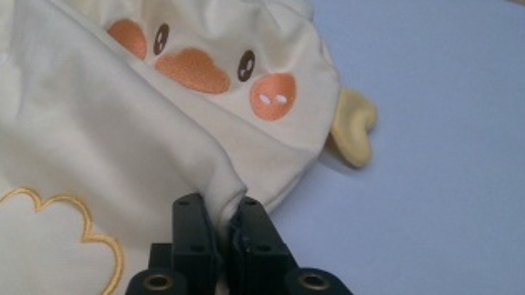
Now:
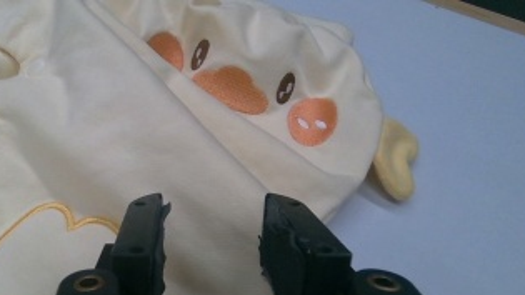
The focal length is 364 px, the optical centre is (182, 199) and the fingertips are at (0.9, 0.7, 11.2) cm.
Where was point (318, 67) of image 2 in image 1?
[277, 42]
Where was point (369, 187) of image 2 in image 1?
[328, 154]
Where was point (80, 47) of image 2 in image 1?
[40, 37]
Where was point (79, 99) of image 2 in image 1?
[41, 90]
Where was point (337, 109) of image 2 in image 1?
[296, 82]
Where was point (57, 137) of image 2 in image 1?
[22, 129]
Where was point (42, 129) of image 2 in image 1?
[8, 122]
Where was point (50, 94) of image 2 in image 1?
[10, 86]
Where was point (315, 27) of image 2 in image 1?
[272, 3]
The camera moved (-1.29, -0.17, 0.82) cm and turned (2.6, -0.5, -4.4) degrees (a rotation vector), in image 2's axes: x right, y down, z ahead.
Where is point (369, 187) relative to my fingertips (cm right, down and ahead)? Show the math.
Same point in image 1: (328, 154)
Lens distortion: small
Corrected for the turn = (328, 154) rotated by (-2.6, 0.5, 4.4) degrees = (334, 182)
Disparity in x = 334 - 369 = -35 px
Pixels from centre = 334 - 182 = 152 px
Depth = (focal length * move right - pixels from centre * move ahead) / disparity = (364 * (-1.29) - 152 * 0.82) / (-35) = (-469.56 - 124.64) / (-35) = -594.2 / (-35) = 17.0 cm
Right of the camera = (x - centre x) * depth / focal length = (369 - 182) * 17.0 / 364 = 8.7 cm
Down from the camera = (y - centre y) * depth / focal length = (187 - 199) * 17.0 / 364 = -0.6 cm
Offset = (right, down, depth) - fingertips = (8.7, -0.6, 17.0) - (0.9, 0.7, 11.2) = (7.8, -1.3, 5.8) cm
Between the fingers? no
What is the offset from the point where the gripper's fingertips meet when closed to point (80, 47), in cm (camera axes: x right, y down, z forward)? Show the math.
Same point in image 1: (40, 37)
Lens distortion: small
Corrected for the turn = (40, 37) rotated by (-2.6, 0.5, 4.4) degrees = (58, 47)
Disparity in x = 58 - 80 = -22 px
Pixels from centre = 58 - 182 = -124 px
Depth = (focal length * move right - pixels from centre * move ahead) / disparity = (364 * (-1.29) - (-124) * 0.82) / (-22) = (-469.56 - (-101.68)) / (-22) = -367.88 / (-22) = 16.7 cm
Right of the camera = (x - centre x) * depth / focal length = (80 - 182) * 16.7 / 364 = -4.7 cm
Down from the camera = (y - centre y) * depth / focal length = (47 - 199) * 16.7 / 364 = -7.0 cm
Offset = (right, down, depth) - fingertips = (-4.7, -7.0, 16.7) - (0.9, 0.7, 11.2) = (-5.6, -7.7, 5.5) cm
Between the fingers? no
